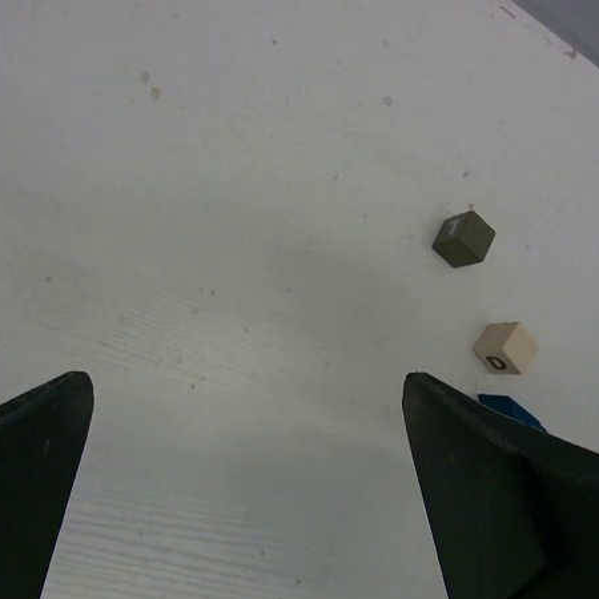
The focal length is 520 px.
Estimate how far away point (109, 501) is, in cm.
29.1
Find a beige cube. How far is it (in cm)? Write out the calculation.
Position in the image: (506, 349)
Endpoints: (486, 328), (526, 368)
Size in pixels = sqrt((526 - 486)^2 + (368 - 328)^2) = 57 px
True size: about 4.3 cm
Distance = focal length * true size / size in pixels = 520 * 4.3 / 57 = 39.2 cm
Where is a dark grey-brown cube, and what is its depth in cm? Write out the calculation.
Position in the image: (465, 238)
Endpoints: (445, 258), (484, 220)
Size in pixels = sqrt((484 - 445)^2 + (258 - 220)^2) = 54 px
True size: about 3.9 cm
Distance = focal length * true size / size in pixels = 520 * 3.9 / 54 = 37.6 cm
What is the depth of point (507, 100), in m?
0.458
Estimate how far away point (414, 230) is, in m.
0.400
